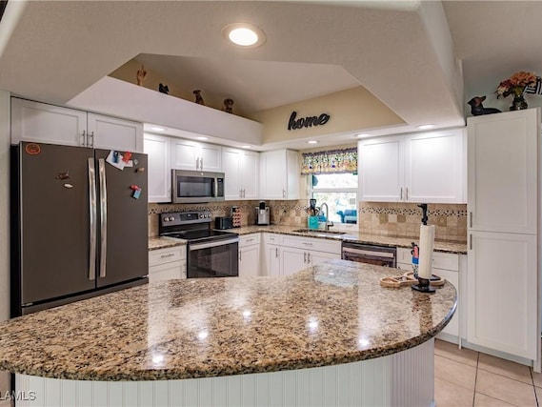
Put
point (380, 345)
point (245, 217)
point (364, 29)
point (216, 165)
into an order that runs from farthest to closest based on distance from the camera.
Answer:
1. point (245, 217)
2. point (216, 165)
3. point (364, 29)
4. point (380, 345)

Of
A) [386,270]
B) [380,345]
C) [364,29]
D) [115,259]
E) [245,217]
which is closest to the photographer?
[380,345]

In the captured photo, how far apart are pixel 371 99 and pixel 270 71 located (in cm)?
110

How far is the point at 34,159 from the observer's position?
195 centimetres

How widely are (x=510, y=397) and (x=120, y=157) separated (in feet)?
11.1

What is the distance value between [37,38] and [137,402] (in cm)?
154

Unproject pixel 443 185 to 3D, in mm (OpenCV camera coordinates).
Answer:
(1748, -183, 2964)

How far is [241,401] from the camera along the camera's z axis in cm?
108

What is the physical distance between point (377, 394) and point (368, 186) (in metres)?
2.62

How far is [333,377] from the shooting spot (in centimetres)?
111

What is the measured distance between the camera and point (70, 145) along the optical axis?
90.2 inches

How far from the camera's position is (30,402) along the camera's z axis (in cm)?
118

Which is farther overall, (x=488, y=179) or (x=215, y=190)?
(x=215, y=190)

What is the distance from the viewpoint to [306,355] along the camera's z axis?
92cm

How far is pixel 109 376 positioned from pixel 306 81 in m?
3.07

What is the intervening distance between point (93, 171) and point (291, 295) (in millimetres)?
1731

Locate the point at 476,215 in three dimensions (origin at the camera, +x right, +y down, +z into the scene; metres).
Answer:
(1.80, 0.11, 2.55)

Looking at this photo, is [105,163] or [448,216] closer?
[105,163]

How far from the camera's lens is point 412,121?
2.69m

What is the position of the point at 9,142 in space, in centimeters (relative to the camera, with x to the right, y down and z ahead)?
(-175, -41, 199)

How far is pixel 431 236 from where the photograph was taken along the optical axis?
4.78 feet

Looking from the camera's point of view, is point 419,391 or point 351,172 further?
point 351,172

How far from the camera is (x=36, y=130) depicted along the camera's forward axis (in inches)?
84.4
